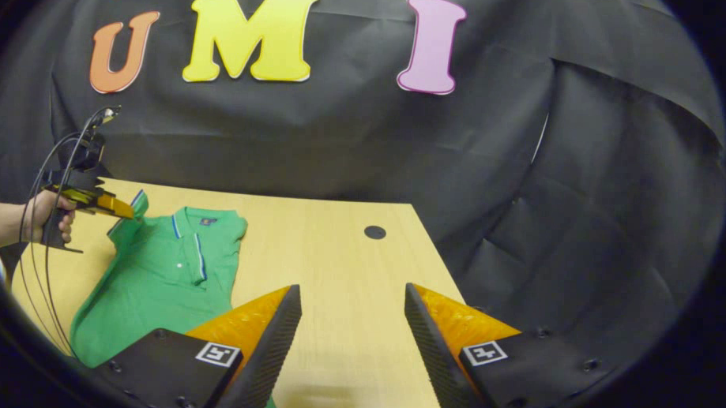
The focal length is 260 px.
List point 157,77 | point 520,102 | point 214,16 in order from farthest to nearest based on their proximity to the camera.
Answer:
point 520,102, point 157,77, point 214,16

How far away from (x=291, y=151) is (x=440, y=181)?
432 mm

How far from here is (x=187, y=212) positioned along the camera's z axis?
0.530m

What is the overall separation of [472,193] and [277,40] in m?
0.745

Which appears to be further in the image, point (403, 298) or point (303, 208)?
point (303, 208)

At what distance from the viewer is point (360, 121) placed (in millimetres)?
589

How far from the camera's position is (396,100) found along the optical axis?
56.6 cm

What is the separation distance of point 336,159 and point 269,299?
0.553 meters

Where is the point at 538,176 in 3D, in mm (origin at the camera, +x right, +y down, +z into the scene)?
(587, -86, 694)

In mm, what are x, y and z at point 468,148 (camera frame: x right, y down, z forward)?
(304, -173, 669)

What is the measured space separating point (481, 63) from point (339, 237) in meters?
0.627

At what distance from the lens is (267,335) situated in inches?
3.55

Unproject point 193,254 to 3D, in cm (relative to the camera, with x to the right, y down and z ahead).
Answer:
(-32.2, 12.0, 40.3)

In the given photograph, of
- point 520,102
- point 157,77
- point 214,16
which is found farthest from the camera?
point 520,102

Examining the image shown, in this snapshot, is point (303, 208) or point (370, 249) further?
point (303, 208)

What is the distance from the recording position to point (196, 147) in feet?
1.858

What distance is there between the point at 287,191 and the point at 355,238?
0.261 metres

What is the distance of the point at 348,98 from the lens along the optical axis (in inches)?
21.71

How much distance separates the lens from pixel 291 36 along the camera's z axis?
0.447m

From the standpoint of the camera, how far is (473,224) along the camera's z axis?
84.6cm

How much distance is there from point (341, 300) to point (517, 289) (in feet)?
2.465

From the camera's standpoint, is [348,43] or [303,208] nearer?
[348,43]

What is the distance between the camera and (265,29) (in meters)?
0.425
